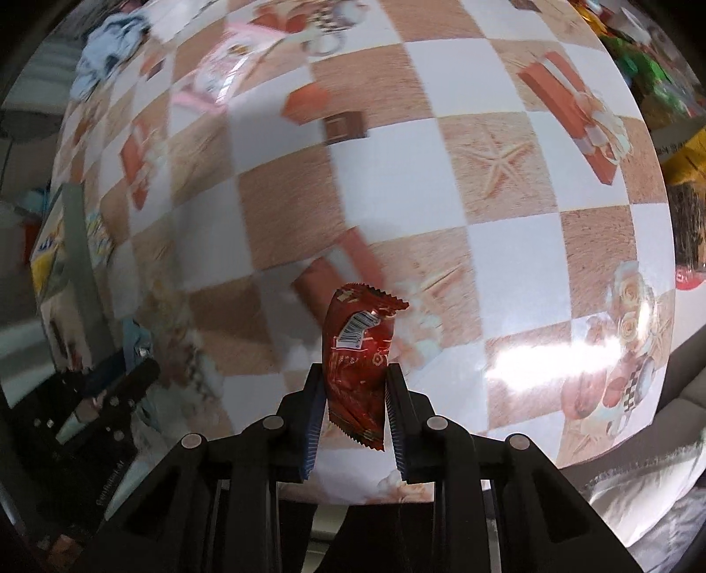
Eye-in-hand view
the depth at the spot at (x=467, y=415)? Around 144 millimeters
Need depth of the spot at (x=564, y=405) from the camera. Around 125 millimeters
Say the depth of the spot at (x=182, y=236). Around 140 millimeters
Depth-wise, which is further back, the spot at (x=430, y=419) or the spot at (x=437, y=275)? The spot at (x=437, y=275)
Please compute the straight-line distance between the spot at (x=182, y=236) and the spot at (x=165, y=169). Around 49 millimeters
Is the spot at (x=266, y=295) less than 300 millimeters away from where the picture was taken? Yes
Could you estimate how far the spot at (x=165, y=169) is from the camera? Around 130 millimeters
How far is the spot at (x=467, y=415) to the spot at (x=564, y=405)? Around 70 millimeters
